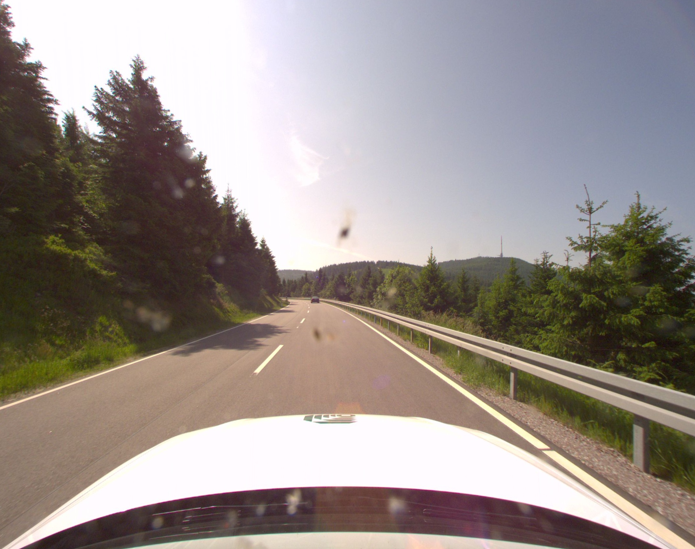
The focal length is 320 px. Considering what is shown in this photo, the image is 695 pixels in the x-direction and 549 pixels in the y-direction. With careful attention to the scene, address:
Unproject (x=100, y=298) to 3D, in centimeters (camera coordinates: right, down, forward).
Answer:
(-989, 96, 1193)

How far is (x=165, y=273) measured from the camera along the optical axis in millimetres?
16616

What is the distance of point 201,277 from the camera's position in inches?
789

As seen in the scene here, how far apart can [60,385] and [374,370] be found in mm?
6328

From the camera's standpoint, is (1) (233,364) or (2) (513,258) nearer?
(1) (233,364)

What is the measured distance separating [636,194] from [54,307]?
946 inches

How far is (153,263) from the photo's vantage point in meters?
17.3

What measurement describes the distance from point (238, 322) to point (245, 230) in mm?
21162

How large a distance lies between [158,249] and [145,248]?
0.72m

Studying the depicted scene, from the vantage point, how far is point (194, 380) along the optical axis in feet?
19.0

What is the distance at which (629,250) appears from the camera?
14838 mm

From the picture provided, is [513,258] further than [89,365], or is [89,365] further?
[513,258]

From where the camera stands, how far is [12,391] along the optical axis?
17.4ft

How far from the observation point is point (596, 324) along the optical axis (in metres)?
10.7

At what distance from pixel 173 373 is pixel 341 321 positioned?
518 inches

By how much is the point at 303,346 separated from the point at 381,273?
208 feet

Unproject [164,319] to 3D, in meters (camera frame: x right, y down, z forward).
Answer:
(-9.13, 2.20, 14.97)

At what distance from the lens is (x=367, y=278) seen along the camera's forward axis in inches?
2624

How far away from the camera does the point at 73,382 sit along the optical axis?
5835 mm

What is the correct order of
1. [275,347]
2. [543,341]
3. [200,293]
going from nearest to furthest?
1. [275,347]
2. [543,341]
3. [200,293]

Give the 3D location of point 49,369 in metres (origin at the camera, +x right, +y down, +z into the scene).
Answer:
(-6.47, 2.03, 6.29)

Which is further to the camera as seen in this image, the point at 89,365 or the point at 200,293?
the point at 200,293

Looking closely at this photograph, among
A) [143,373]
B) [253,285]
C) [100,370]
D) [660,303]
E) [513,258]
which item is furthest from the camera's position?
[513,258]
